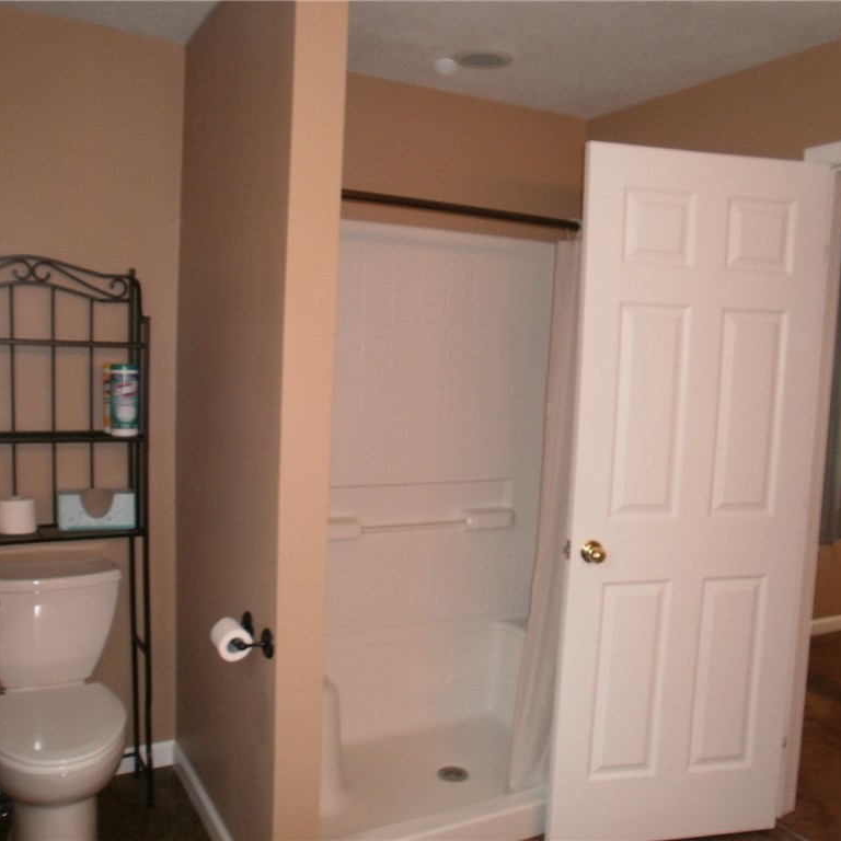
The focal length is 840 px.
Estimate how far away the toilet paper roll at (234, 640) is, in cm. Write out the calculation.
Edge pixels: (214, 623), (246, 656)
True size: about 11.1 cm
Size in pixels = sqrt((246 - 214)^2 + (656 - 623)^2) = 46 px
Distance = focal length * true size / size in pixels = 840 * 11.1 / 46 = 202.7 cm
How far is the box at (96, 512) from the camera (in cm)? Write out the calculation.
Edge pixels: (56, 510), (135, 509)
True size: about 24.3 cm
Size in pixels = sqrt((135 - 56)^2 + (510 - 509)^2) = 79 px
Distance = focal length * true size / size in pixels = 840 * 24.3 / 79 = 258.4 cm
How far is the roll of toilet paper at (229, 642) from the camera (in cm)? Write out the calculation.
Edge pixels: (214, 623), (246, 656)
True size: about 11.1 cm
Size in pixels = sqrt((246 - 214)^2 + (656 - 623)^2) = 46 px
Distance = focal length * true size / size in pixels = 840 * 11.1 / 46 = 202.7 cm
